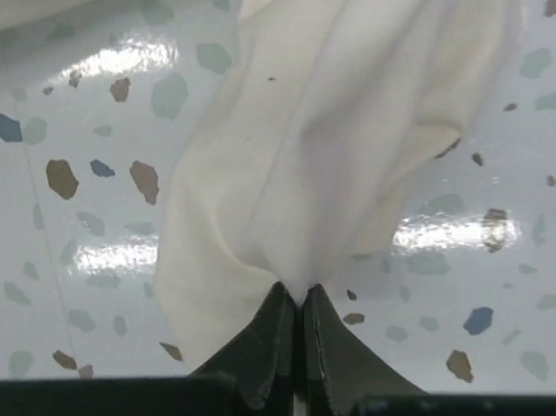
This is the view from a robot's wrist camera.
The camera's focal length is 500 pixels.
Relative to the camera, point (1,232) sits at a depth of 251 millimetres.
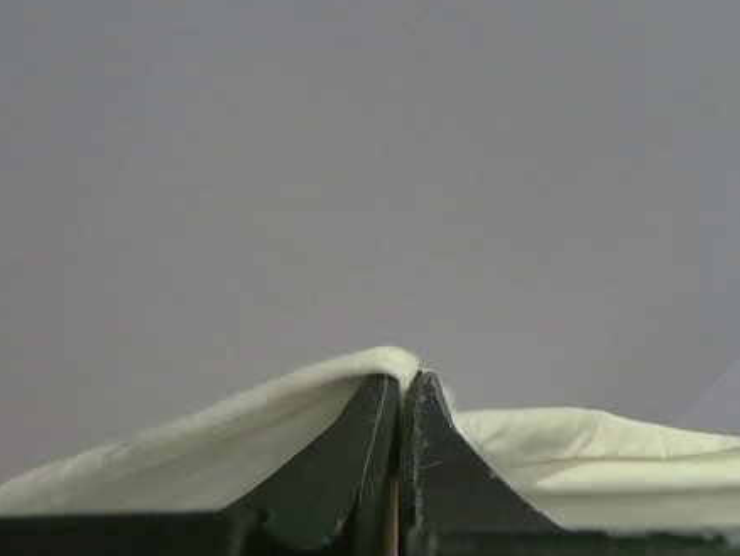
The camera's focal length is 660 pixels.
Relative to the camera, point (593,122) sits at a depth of 452 millimetres.
